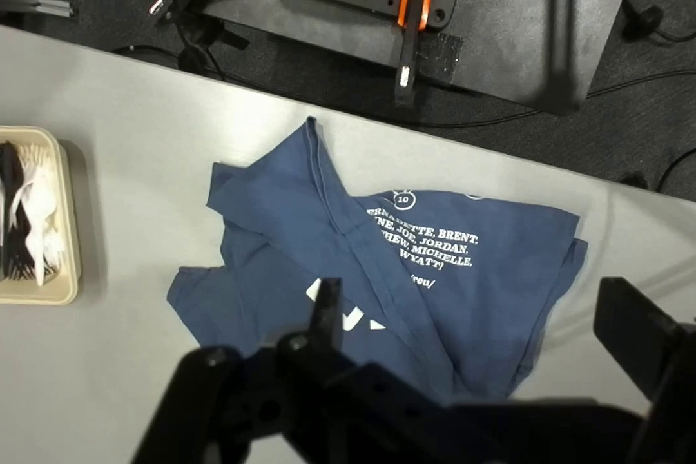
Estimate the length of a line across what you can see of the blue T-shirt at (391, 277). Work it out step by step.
Real span ≈ 42.8 cm
Edge pixels: (222, 218), (544, 331)
Span in pixels = √((544 − 222)² + (331 − 218)²) = 341 px
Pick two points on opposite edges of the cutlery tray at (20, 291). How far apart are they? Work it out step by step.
Real span ≈ 22.6 cm
Edge pixels: (21, 126), (21, 303)
Span in pixels = 303 − 126 = 177 px
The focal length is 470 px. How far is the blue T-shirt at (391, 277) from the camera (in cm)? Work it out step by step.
Depth = focal length × real span / span in pixels = 470 × 42.8 / 341 = 59.0 cm
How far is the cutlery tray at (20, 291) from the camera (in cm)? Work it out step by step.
Depth = focal length × real span / span in pixels = 470 × 22.6 / 177 = 60.0 cm
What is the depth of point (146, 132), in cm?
59.0
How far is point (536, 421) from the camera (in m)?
0.091
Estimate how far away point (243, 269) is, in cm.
61.0
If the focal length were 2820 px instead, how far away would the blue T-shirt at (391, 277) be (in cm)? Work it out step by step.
Depth = focal length × real span / span in pixels = 2820 × 42.8 / 341 = 353.9 cm
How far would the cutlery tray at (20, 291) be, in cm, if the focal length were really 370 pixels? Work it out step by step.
Depth = focal length × real span / span in pixels = 370 × 22.6 / 177 = 47.2 cm
